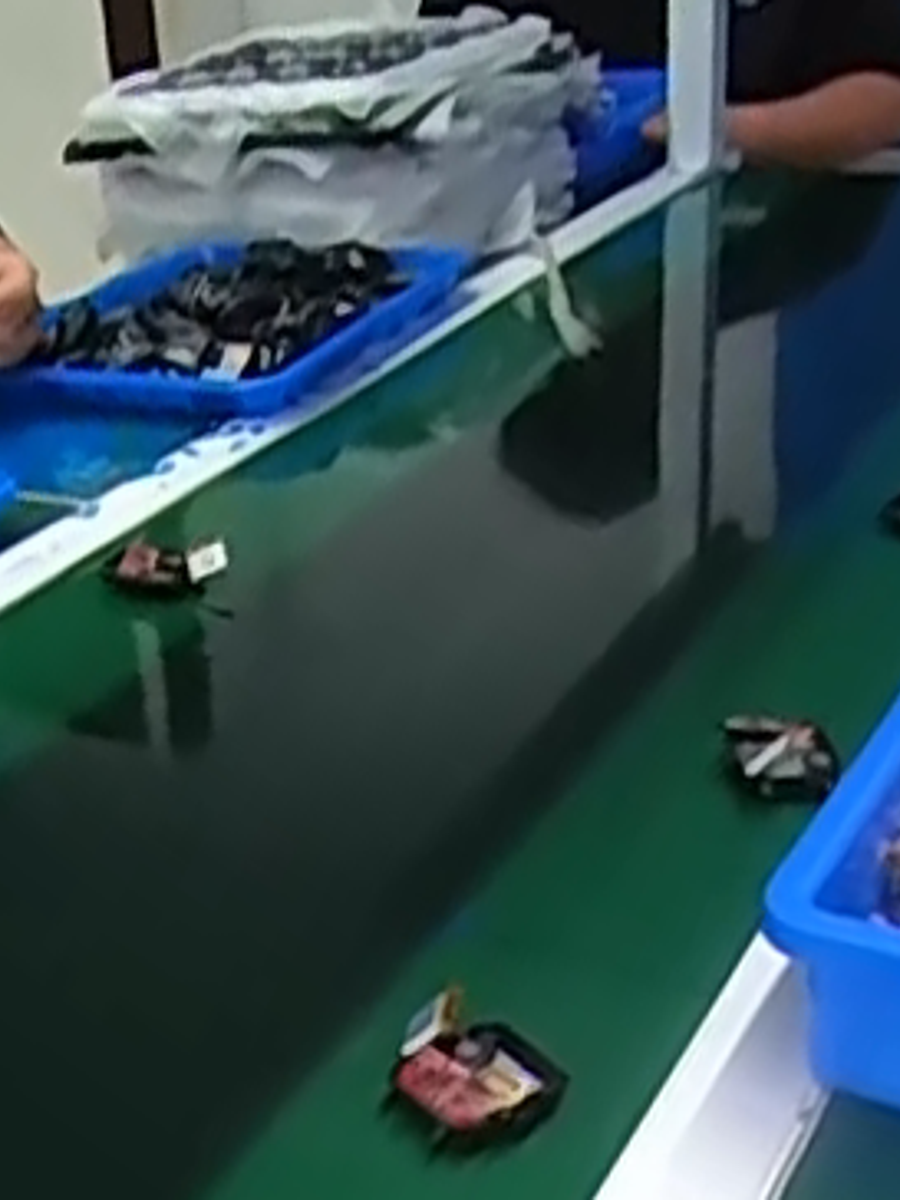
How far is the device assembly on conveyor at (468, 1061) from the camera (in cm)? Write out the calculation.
Endpoints: (415, 1014), (545, 1118)
Actual span ≈ 4.9 cm
Span in the image = √((545 - 415)² + (1118 - 1014)²) = 166 px
Focal length ≈ 1860 px
Depth = focal length · actual span / span in the image = 1860 · 4.9 / 166 = 54.9 cm
